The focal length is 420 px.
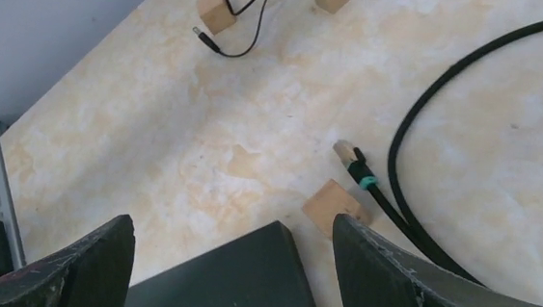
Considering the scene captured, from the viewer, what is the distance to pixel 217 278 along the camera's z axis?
0.948 ft

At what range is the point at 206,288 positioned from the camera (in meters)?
0.29

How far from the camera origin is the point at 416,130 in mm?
310

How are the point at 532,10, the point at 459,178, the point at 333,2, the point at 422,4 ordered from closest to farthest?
the point at 459,178, the point at 532,10, the point at 422,4, the point at 333,2

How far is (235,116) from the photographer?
1.278ft

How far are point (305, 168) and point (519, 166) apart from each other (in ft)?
0.47

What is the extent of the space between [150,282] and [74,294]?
9.23 inches

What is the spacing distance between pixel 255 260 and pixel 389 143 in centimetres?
13.0

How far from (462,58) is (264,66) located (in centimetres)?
17.2

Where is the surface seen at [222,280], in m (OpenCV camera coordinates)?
(-0.035, 0.089, 0.287)

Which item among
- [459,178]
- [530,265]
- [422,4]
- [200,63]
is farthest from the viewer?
[200,63]

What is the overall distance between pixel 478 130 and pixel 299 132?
0.433ft

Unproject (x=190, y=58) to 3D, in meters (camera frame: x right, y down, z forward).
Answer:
(-0.090, -0.105, 0.459)

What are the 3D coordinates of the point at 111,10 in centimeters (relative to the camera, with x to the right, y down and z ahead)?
(-23.4, -20.9, 59.9)

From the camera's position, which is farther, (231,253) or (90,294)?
(231,253)

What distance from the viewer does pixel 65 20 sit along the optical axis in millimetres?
574

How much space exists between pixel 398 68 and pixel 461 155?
0.299ft

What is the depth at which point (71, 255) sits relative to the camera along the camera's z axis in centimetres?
9.8

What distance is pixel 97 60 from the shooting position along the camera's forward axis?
540mm

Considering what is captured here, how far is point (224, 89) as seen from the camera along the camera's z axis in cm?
41.4

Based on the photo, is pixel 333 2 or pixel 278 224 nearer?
pixel 278 224

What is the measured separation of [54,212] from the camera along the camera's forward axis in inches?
17.04

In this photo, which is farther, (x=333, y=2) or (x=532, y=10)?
(x=333, y=2)
